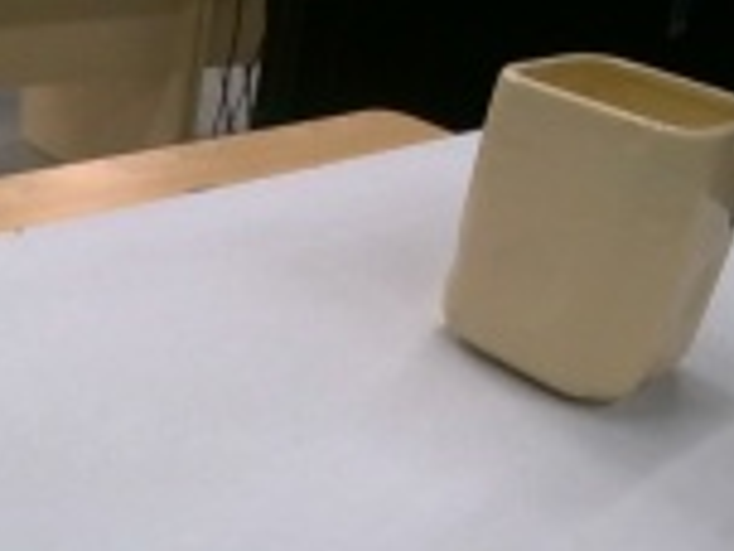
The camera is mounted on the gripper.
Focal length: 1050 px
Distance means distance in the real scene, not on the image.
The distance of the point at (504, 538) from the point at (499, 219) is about 0.124 m.
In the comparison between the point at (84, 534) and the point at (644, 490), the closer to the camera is the point at (84, 534).
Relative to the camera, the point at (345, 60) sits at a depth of 1.674 m.
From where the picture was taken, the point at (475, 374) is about 0.417 m away.
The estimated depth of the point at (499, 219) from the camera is 0.401 m.
